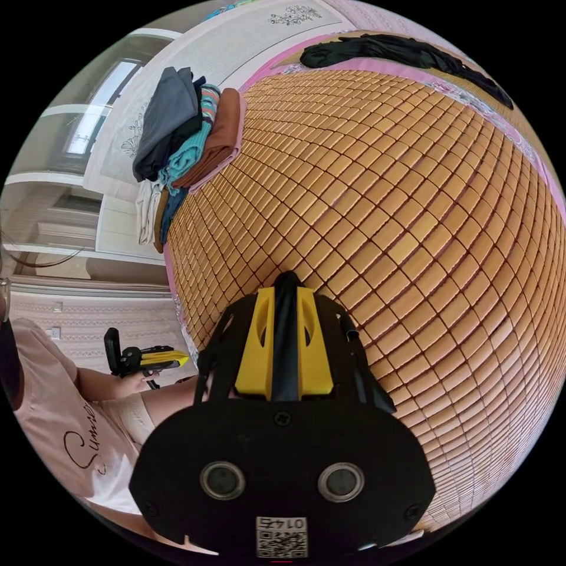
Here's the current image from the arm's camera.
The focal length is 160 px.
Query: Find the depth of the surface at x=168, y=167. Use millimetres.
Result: approx. 273 millimetres
